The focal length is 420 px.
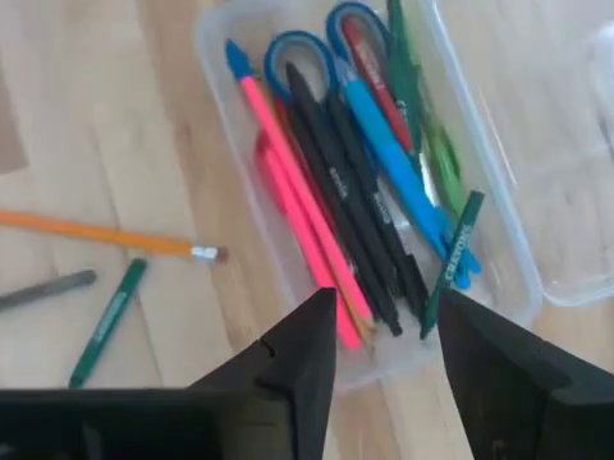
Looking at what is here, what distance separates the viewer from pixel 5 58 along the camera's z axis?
0.888ft

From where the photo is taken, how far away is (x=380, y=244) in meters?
0.23

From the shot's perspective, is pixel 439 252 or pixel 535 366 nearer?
pixel 535 366

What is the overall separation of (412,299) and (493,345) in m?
0.16

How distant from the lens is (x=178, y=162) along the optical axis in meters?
0.26

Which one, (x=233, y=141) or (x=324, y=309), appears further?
(x=233, y=141)

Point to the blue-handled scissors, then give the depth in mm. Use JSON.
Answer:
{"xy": [321, 46], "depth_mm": 248}

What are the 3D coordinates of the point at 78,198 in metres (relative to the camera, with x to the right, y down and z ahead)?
(-0.136, -0.019, 0.263)

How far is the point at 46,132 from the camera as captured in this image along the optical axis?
26.7cm

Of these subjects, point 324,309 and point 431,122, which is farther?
point 431,122

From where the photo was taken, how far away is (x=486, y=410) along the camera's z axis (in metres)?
0.07

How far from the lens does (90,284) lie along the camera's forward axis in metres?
0.26

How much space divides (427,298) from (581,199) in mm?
114

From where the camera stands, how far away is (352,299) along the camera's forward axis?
0.755ft

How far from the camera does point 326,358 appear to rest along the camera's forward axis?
0.280 ft

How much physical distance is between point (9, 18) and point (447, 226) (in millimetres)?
292

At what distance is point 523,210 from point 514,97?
0.07 metres

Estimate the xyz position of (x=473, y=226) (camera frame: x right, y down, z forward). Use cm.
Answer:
(10.1, -0.2, 24.2)
